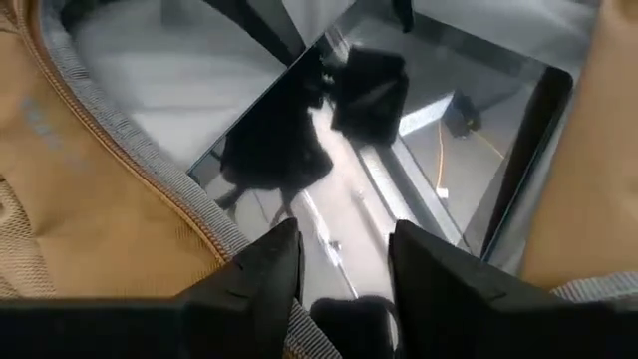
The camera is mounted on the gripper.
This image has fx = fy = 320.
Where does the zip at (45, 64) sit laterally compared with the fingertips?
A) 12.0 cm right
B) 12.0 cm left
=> B
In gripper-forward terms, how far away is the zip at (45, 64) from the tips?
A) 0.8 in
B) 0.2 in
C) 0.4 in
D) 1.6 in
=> D
